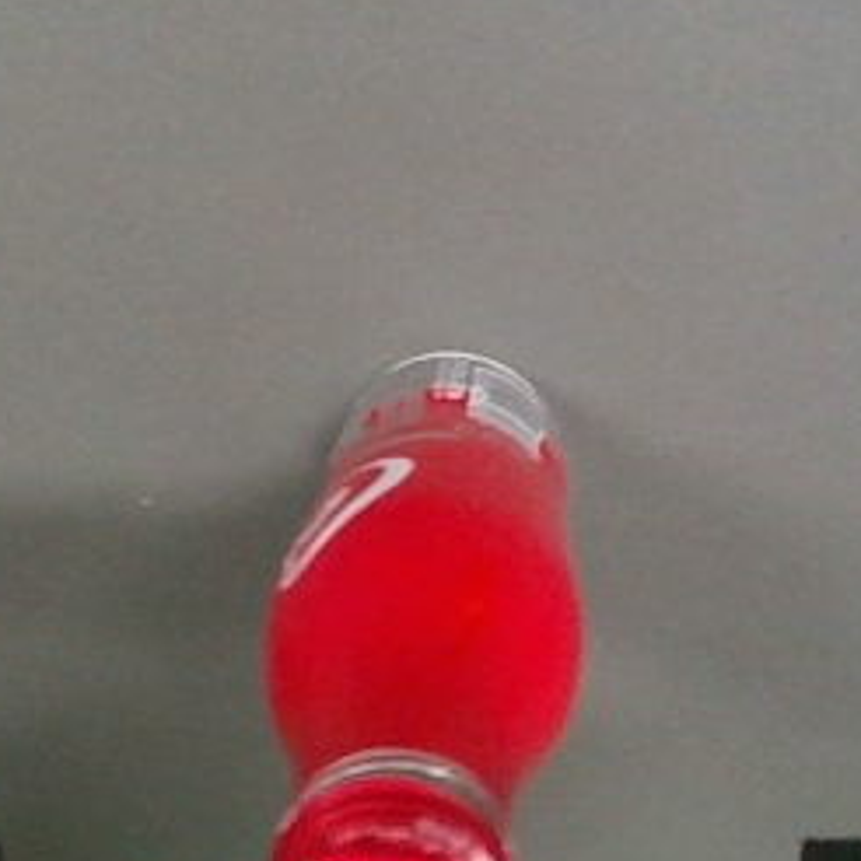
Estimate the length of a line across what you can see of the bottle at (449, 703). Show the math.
True size ≈ 4.1 cm
Edges: (270, 701), (571, 705)
Size in pixels = √((571 - 270)² + (705 - 701)²) = 301 px
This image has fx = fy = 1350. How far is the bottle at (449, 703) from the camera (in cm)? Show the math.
Depth = focal length × true size / size in pixels = 1350 × 4.1 / 301 = 18.4 cm
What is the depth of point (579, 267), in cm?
31.3
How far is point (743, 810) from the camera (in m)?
0.349
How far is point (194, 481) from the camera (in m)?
0.324
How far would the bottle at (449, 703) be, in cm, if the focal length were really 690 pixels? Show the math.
Depth = focal length × true size / size in pixels = 690 × 4.1 / 301 = 9.4 cm
